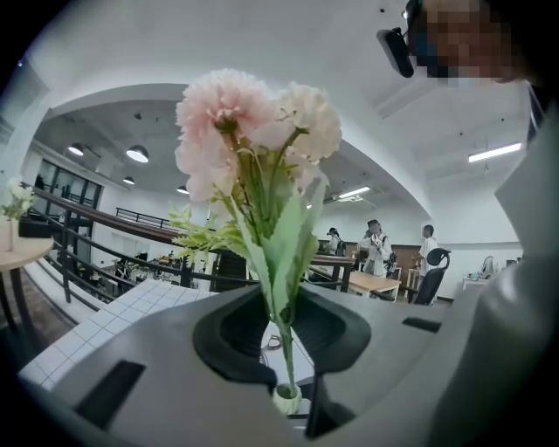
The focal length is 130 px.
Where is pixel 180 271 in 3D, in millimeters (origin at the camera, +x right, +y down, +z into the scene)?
(-601, 308, 662)

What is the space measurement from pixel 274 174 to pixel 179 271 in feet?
2.958

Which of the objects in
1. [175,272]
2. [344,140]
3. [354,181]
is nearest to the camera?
[175,272]

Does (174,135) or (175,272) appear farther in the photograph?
(174,135)

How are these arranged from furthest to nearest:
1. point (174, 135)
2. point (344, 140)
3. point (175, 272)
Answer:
point (174, 135) > point (344, 140) > point (175, 272)

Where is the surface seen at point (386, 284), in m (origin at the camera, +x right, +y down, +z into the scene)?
(1.237, 0.727, 1.191)

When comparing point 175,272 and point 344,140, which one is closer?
point 175,272

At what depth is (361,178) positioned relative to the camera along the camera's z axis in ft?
12.305

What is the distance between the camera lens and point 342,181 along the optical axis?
420.2 cm

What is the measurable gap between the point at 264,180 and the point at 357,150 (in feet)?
5.372

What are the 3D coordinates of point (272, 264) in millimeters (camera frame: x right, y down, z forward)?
(-4, 28, 84)

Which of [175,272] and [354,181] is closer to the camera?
[175,272]

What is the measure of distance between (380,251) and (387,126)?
2.306 meters

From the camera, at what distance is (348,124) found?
1.253 meters

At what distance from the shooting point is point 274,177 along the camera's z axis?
0.087 meters

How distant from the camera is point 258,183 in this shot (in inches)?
3.47

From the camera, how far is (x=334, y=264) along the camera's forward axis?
104.4cm

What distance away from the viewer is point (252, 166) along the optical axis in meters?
0.085

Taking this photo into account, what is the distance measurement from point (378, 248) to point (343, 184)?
3.418 meters

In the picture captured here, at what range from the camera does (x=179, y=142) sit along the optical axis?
2.700m

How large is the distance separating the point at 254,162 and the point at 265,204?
0.030 meters

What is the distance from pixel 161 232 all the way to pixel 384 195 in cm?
570.7

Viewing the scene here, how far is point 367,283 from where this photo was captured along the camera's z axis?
1.208 m
